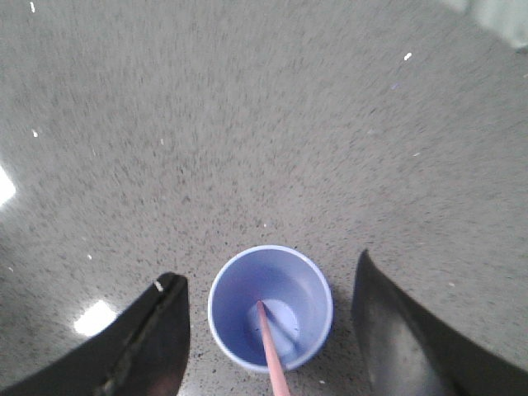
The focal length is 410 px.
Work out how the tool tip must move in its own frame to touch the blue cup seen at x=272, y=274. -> right by 0.4cm, down by 9.7cm, forward by 16.6cm
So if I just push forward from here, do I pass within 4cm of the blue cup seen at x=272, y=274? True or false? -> false
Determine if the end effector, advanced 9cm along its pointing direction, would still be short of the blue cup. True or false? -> true
